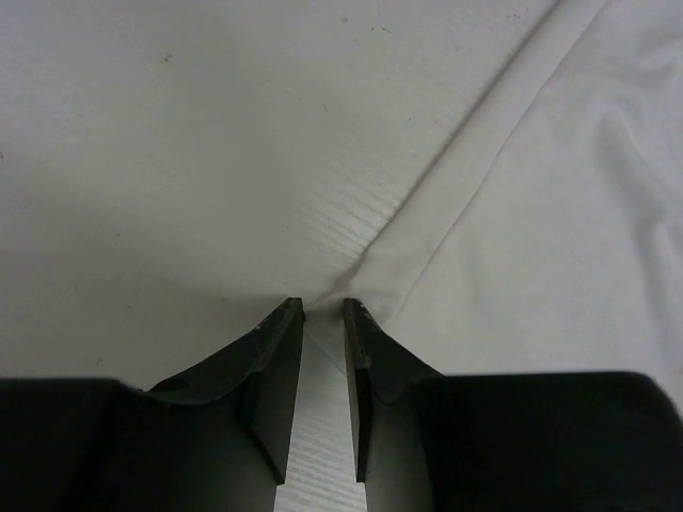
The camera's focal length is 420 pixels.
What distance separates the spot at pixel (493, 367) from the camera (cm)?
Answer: 17.2cm
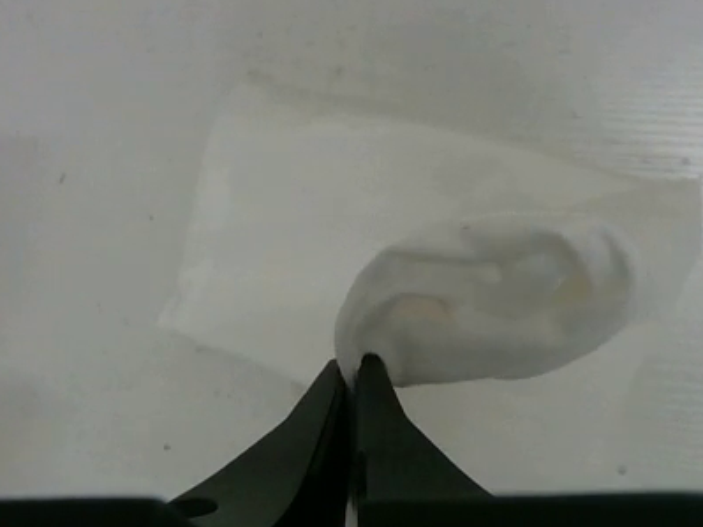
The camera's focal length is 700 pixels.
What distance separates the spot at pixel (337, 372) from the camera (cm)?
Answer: 13.8cm
